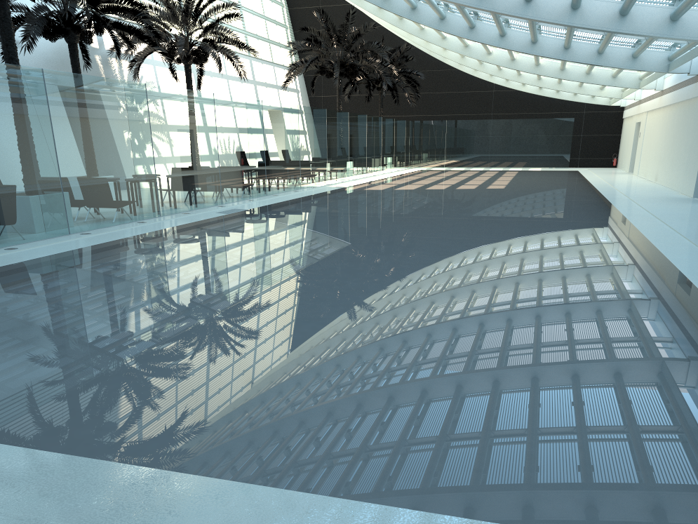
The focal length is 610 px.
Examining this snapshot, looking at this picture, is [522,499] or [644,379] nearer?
[522,499]

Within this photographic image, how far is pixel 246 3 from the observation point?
34914 millimetres

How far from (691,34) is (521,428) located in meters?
12.6

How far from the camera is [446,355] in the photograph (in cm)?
464

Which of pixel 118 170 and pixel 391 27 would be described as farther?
pixel 391 27

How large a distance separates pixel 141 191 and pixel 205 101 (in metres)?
3.50

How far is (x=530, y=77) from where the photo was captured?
3120cm

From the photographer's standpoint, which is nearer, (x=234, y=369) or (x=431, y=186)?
(x=234, y=369)

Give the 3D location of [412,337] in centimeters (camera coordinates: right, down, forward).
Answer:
(53, 63, 510)

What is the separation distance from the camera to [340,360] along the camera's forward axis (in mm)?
4558

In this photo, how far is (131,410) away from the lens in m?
3.67

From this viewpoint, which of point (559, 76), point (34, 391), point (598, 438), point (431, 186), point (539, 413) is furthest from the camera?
point (559, 76)

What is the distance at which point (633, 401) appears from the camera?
3750 mm

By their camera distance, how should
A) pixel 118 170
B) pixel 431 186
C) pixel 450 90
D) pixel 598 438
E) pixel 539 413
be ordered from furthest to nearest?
pixel 450 90 > pixel 431 186 > pixel 118 170 > pixel 539 413 > pixel 598 438

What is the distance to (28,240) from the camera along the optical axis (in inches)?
400

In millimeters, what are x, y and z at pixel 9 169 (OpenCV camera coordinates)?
(-5254, -1401, 9867)

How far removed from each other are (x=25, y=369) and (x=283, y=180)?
1622 centimetres

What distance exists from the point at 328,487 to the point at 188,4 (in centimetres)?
2195

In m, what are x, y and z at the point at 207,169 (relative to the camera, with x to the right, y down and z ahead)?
(-3.47, -2.23, 15.70)

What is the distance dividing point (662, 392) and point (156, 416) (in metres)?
3.21

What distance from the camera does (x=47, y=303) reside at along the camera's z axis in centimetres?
636

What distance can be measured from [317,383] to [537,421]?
1462mm

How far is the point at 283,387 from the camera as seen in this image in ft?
13.2
